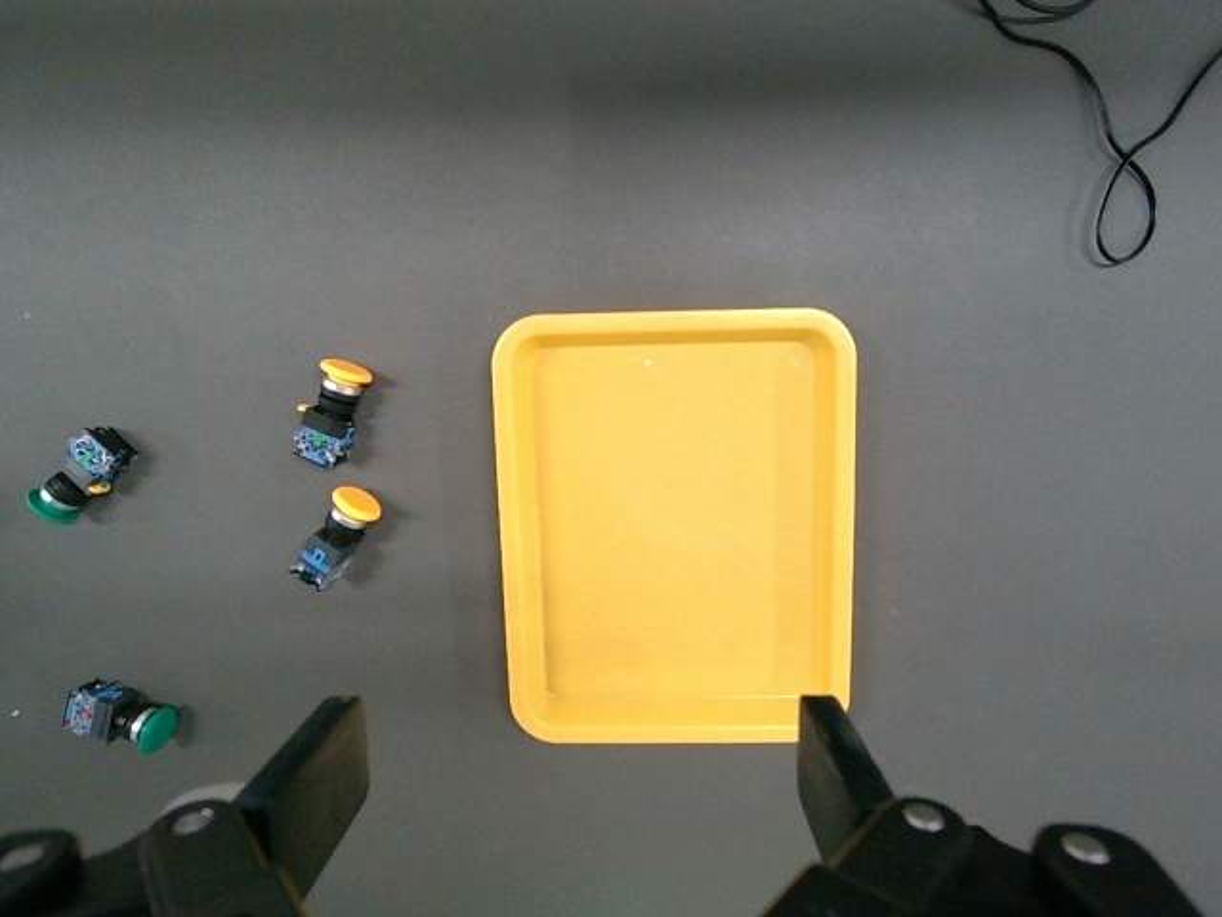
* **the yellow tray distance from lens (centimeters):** 58.3
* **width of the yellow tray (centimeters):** 26.8
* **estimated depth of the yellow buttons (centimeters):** 56.3
